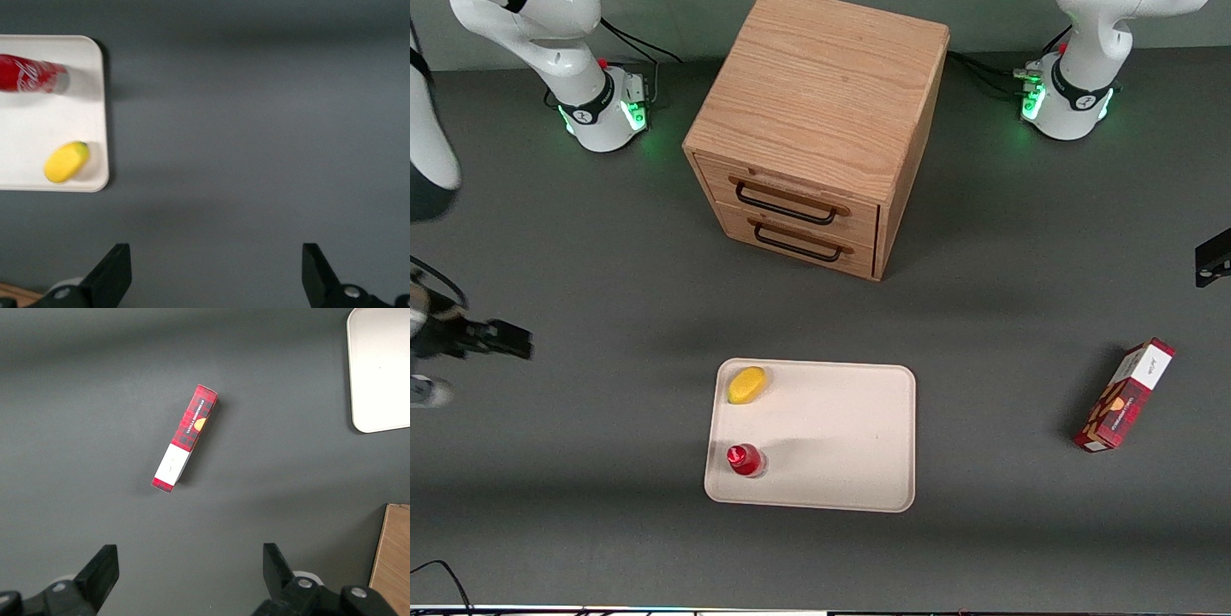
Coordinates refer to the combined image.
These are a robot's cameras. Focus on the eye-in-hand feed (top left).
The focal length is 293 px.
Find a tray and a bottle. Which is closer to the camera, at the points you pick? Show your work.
Tray: pixel (31, 118), depth: about 50.8 cm
Bottle: pixel (22, 74), depth: about 39.4 cm
Depths: 39.4 < 50.8
Closer to the camera: bottle
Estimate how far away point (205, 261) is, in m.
0.546
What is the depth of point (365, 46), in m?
0.480
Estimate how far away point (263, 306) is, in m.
0.559
